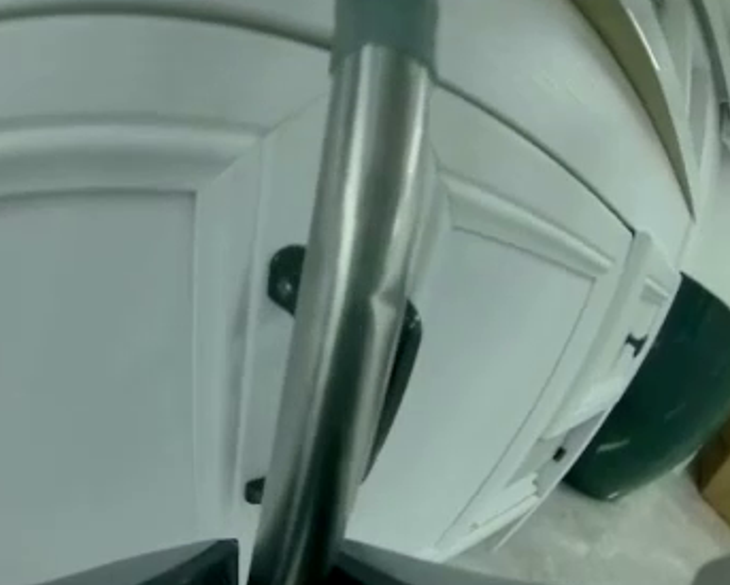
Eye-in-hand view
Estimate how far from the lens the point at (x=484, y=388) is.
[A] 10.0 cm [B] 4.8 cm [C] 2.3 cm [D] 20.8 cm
[D]
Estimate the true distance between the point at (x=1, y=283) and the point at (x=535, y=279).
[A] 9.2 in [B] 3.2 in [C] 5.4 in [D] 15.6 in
[A]
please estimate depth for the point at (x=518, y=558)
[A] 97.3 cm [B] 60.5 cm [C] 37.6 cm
[B]
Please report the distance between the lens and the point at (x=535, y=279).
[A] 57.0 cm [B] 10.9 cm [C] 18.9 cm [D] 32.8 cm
[C]
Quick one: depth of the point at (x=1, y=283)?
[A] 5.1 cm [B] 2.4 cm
[A]
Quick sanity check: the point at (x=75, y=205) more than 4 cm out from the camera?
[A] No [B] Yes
[B]
